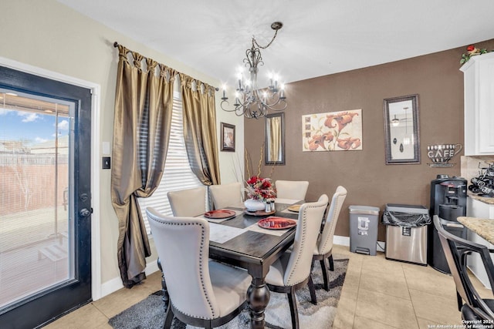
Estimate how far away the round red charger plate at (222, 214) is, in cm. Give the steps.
Edges: (204, 216), (235, 212)
Physical size ~ 32.0 cm
Apparent size = sqrt((235 - 204)**2 + (216 - 212)**2) = 31 px
Focal length ~ 220 px
Depth = focal length * physical size / apparent size = 220 * 32.0 / 31 = 227.1 cm
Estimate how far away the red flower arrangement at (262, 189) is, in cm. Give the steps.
Edges: (245, 188), (275, 188)
Physical size ~ 31.0 cm
Apparent size = 275 - 245 = 30 px
Depth = focal length * physical size / apparent size = 220 * 31.0 / 30 = 227.3 cm
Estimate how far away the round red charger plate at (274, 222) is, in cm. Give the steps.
Edges: (257, 222), (296, 222)
Physical size ~ 33.2 cm
Apparent size = 296 - 257 = 39 px
Depth = focal length * physical size / apparent size = 220 * 33.2 / 39 = 187.3 cm
